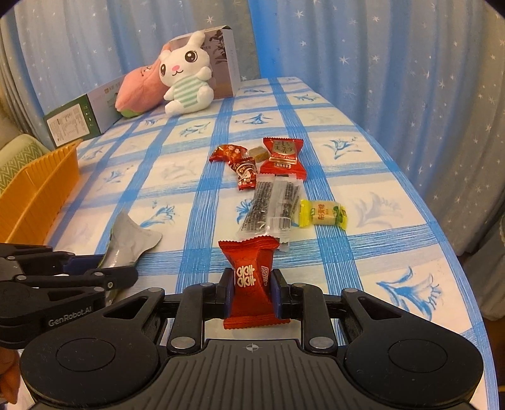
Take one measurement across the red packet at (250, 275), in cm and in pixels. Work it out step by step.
True size ≈ 5.5 cm
Endpoints: (246, 240), (257, 326)
Size in pixels = √((257 − 246)² + (326 − 240)²) = 87 px
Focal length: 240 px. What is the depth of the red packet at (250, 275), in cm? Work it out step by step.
Distance from the camera = focal length × true size / size in pixels = 240 × 5.5 / 87 = 15.2 cm
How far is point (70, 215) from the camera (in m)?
0.286
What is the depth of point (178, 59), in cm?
40.0
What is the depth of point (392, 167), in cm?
25.9
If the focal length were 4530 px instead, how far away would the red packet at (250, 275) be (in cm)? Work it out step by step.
Distance from the camera = focal length × true size / size in pixels = 4530 × 5.5 / 87 = 286.4 cm
